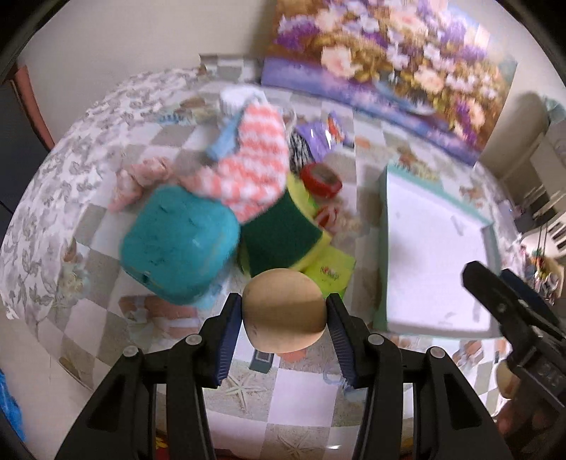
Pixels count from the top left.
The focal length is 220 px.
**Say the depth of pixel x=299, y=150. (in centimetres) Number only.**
27.2

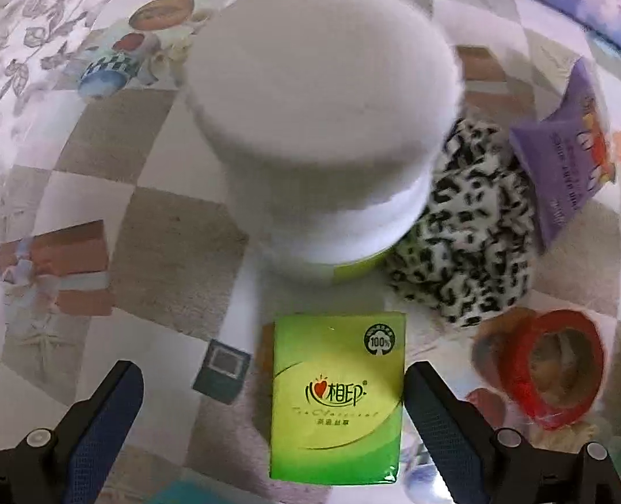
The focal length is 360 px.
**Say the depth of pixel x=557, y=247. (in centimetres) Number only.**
14.5

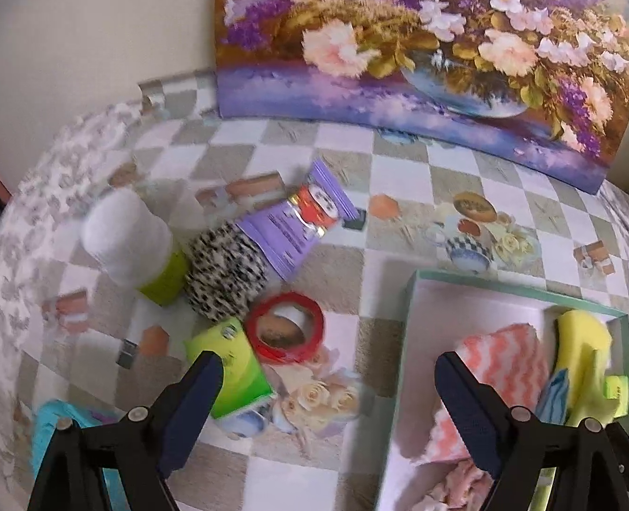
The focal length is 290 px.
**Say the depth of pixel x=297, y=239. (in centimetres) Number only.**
22.9

